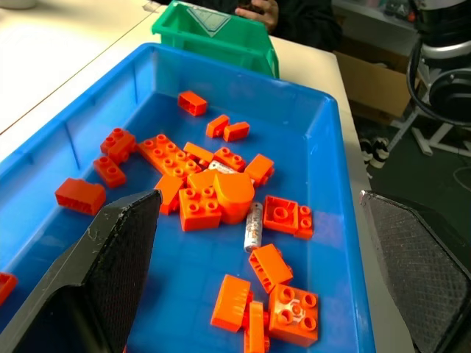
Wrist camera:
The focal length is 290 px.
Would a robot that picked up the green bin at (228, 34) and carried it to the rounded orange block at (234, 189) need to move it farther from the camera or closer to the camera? closer
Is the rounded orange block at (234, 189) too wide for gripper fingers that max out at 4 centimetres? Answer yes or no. no
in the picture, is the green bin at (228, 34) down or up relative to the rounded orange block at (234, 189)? up
